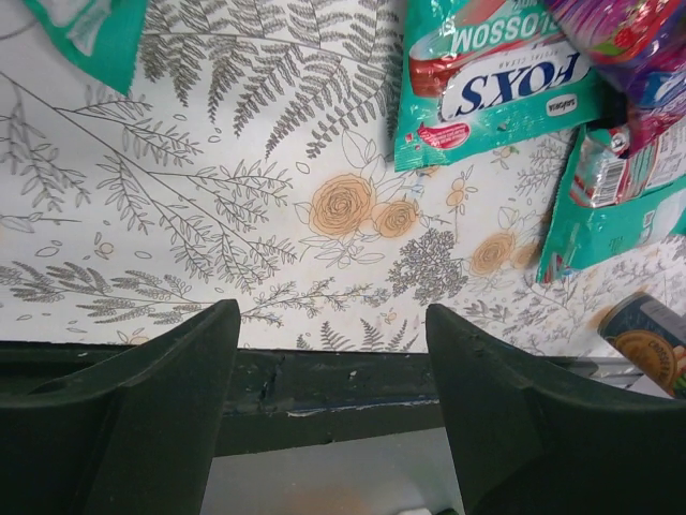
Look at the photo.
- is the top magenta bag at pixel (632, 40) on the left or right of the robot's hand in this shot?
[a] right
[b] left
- [a] right
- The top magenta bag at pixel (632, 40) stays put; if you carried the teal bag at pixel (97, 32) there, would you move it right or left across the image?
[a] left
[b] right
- [b] right
